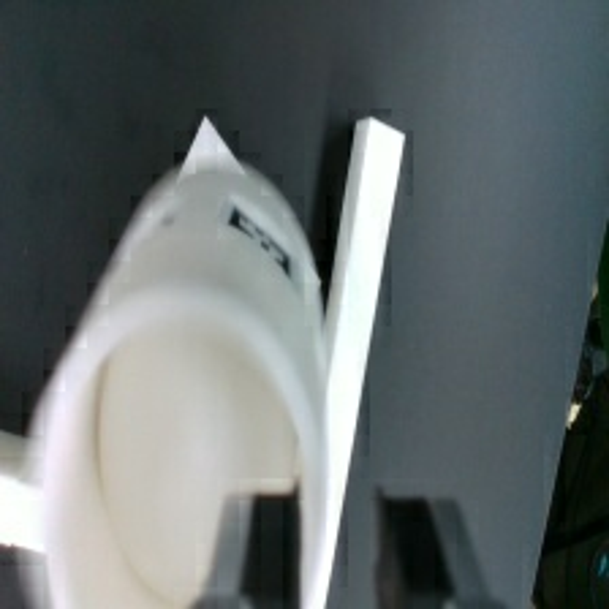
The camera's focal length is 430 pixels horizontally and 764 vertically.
Q: What's the depth to the spot at pixel (x=85, y=42)? No need to be exact. Tell me briefly.
A: Its depth is about 23 centimeters.
Q: What's the depth to the spot at pixel (x=403, y=235)? No need to be exact. Tell me briefly.
A: Its depth is about 27 centimeters.
Q: What's the depth to the spot at pixel (x=316, y=129)? No need to be exact. Tell me briefly.
A: Its depth is about 26 centimeters.
Q: What's the depth to the spot at pixel (x=496, y=137)? No need to be exact. Tell me briefly.
A: Its depth is about 28 centimeters.
Q: What's the depth to the spot at pixel (x=498, y=411)? No need to be exact. Tell me briefly.
A: Its depth is about 30 centimeters.
Q: What's the depth to the spot at pixel (x=77, y=50)? No need to be exact. Tell me briefly.
A: Its depth is about 23 centimeters.
Q: Please verify whether the lens is less than 44 centimeters from the spot at pixel (x=194, y=123).
A: yes
